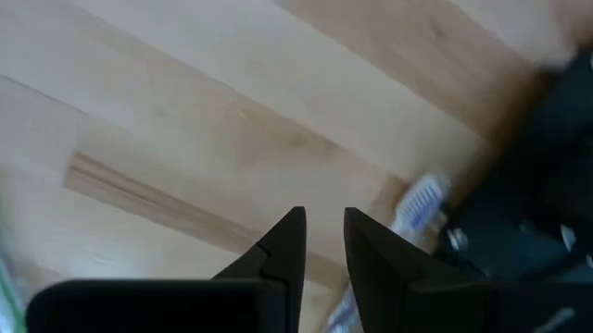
1. If the slim white toothbrush located at column 419, row 205 slides right in the image, does the sideways gap between it and the dark frame rail located at column 533, row 157 get smaller?
yes
2. Which side of the slim white toothbrush located at column 419, row 205 needs a block so the dark frame rail located at column 533, row 157 can't slide sideways into it, left or right, from the camera's view?
right
